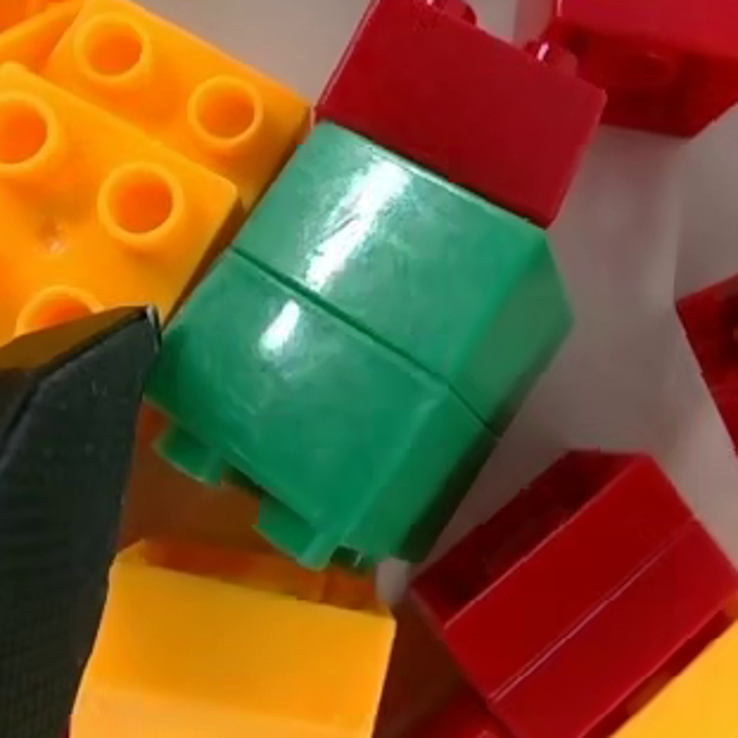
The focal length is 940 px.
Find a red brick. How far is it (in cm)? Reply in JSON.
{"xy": [463, 100], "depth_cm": 10.4}
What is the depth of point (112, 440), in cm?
8.5
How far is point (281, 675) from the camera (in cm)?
9.6
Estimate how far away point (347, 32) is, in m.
0.13
